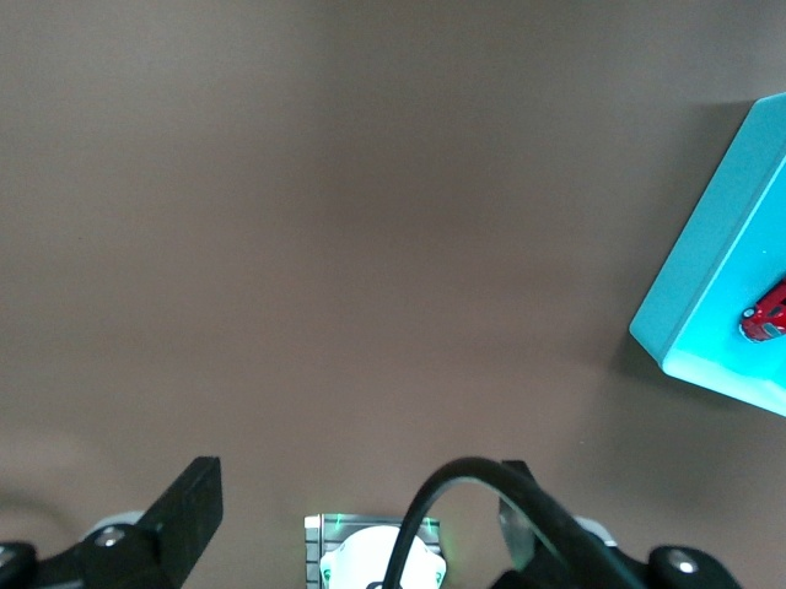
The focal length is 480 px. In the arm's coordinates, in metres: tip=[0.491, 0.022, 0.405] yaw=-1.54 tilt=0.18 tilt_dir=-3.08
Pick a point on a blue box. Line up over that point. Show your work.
Blue box: pixel (741, 201)
Going straight down, the gripper lands at: (379, 257)
Offset right in the image ≈ 0.327 m
Offset up in the image ≈ 0.061 m
Image right, in the arm's axes = (cos(yaw), sin(yaw)) = (cos(-1.54), sin(-1.54)) = (0.031, -1.000)
Image up, in the arm's axes = (-sin(yaw), cos(yaw)) = (1.000, 0.031)
Move = offset right × image right + offset up × image up = 0.327 × (0.031, -1.000) + 0.061 × (1.000, 0.031) = (0.071, -0.325) m
New position = tip + move = (0.491, 0.022) + (0.071, -0.325) = (0.562, -0.303) m
Length of the move = √(0.071² + (-0.325)²) = 0.333 m
Lined up already (within 0.02 m)? 0.333 ≥ 0.02, so no
